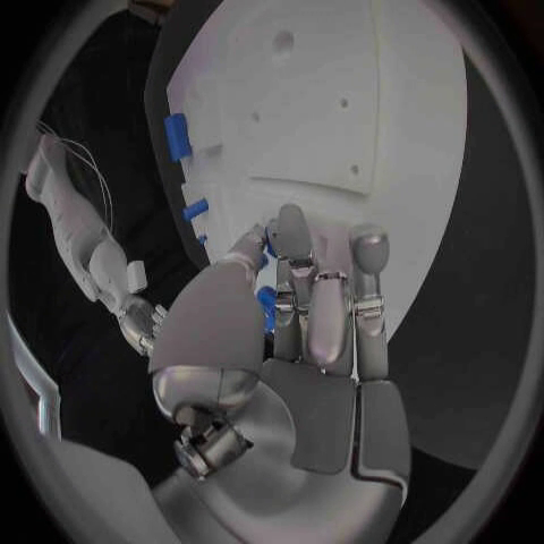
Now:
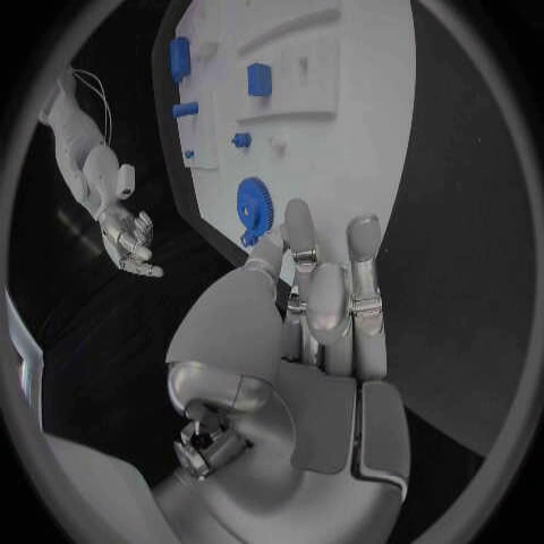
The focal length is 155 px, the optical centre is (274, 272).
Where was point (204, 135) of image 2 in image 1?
[215, 232]
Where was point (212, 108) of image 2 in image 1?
[221, 211]
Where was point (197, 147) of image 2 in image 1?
[208, 236]
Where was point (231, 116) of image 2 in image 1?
[246, 232]
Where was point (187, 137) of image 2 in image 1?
[195, 219]
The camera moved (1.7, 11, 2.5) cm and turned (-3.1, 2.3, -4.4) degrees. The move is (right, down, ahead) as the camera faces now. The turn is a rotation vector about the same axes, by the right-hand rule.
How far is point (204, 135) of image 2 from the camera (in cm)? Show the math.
Match in image 1: (215, 232)
Lens distortion: too large to triangulate
Depth by eye ≈ 20.2 cm
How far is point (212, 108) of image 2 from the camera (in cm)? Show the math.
Match in image 1: (221, 211)
Lens distortion: too large to triangulate
Depth by eye ≈ 16.7 cm
